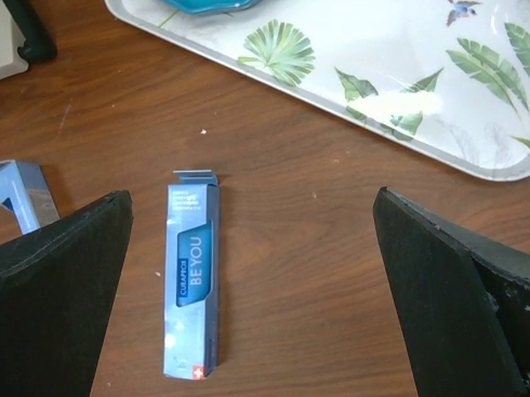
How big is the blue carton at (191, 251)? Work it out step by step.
Physical size ≈ 17.1 cm
Edge pixels: (190, 379), (193, 171)
Size in pixels = √((193 - 190)² + (379 - 171)²) = 208 px
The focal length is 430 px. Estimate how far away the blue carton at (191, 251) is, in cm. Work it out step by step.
Depth = focal length · physical size / size in pixels = 430 · 17.1 / 208 = 35.4 cm
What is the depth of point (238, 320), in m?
0.373
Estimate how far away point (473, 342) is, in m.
0.082
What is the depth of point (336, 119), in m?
0.380
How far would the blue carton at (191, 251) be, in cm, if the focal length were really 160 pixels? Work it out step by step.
Depth = focal length · physical size / size in pixels = 160 · 17.1 / 208 = 13.2 cm
